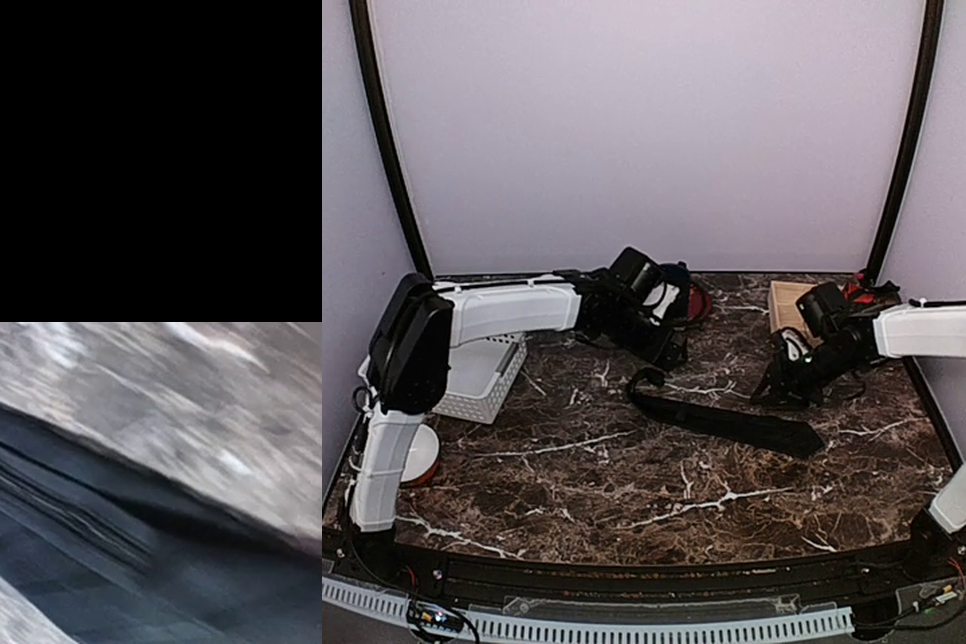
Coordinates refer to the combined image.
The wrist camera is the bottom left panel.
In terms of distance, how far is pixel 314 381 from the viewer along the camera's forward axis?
126 mm

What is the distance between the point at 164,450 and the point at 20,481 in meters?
0.058

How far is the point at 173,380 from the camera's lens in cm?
14.8

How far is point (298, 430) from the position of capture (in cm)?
13.1

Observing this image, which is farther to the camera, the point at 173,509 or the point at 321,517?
the point at 173,509

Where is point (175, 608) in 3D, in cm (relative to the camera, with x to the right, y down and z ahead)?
(0.4, 3.6, 15.7)

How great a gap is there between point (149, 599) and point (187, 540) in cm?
2.4

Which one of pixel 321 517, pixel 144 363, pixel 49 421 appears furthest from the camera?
pixel 49 421

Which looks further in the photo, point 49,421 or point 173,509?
point 49,421

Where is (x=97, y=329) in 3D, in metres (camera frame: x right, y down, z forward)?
(-0.019, -0.045, 0.160)

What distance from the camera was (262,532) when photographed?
0.463 ft

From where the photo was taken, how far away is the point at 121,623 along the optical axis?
172mm

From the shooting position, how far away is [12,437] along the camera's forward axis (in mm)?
186

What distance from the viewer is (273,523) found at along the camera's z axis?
0.139 m

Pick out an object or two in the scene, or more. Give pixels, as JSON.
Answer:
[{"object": "tie", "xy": [210, 636]}]

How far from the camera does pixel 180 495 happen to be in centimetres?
15.3

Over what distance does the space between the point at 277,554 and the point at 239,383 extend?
0.044m

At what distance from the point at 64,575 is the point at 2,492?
0.037 metres
